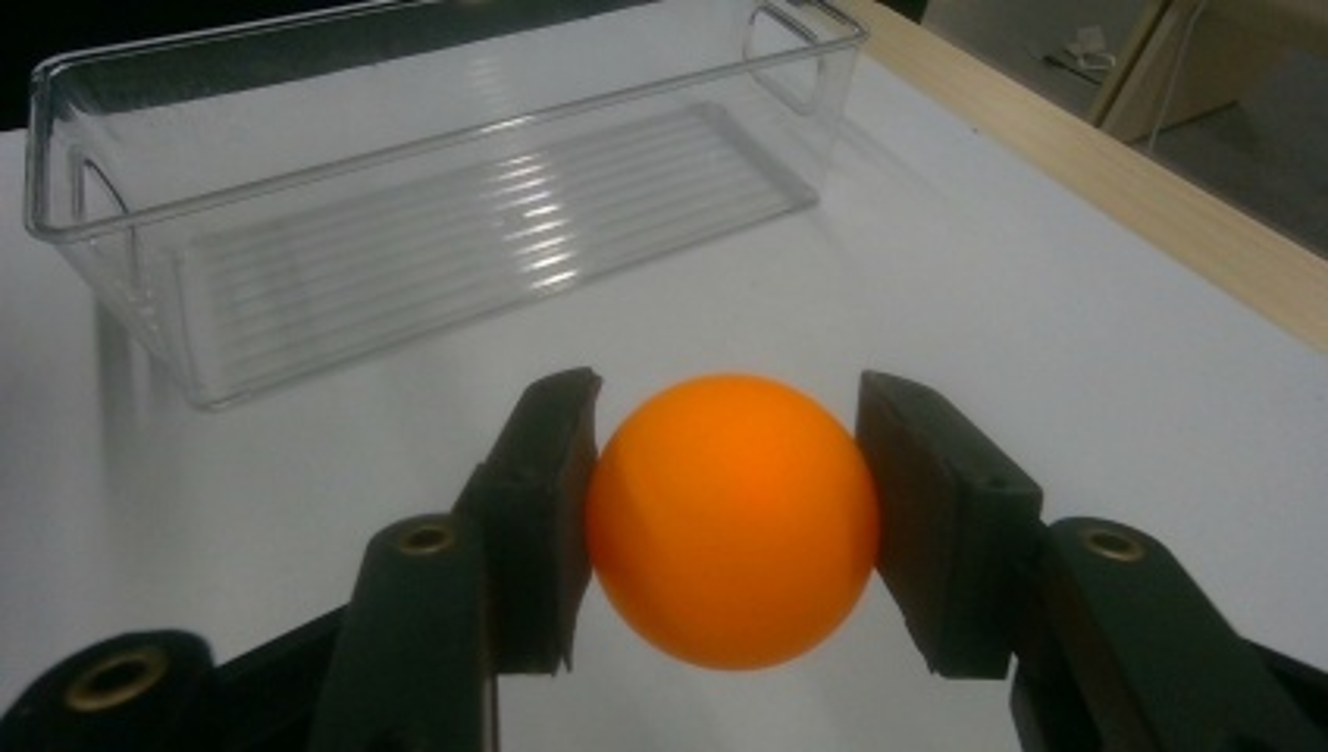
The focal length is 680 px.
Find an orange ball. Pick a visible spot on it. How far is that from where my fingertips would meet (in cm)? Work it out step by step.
Where the fingertips would meet: pixel (716, 415), depth ≈ 11.2 cm
Orange ball: pixel (731, 502), depth ≈ 6.9 cm
Ahead = object depth - fingertip depth = 6.9 - 11.2 = -4.3 cm
Right of the fingertips ≈ -0.2 cm
Down from the fingertips ≈ 0.6 cm
Total distance = √(ahead² + right² + down²) = √((-4.3)² + (-0.2)² + 0.6²) = 4.3 cm
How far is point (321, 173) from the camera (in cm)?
18.0
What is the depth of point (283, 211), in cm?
18.2
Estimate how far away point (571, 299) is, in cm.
25.5
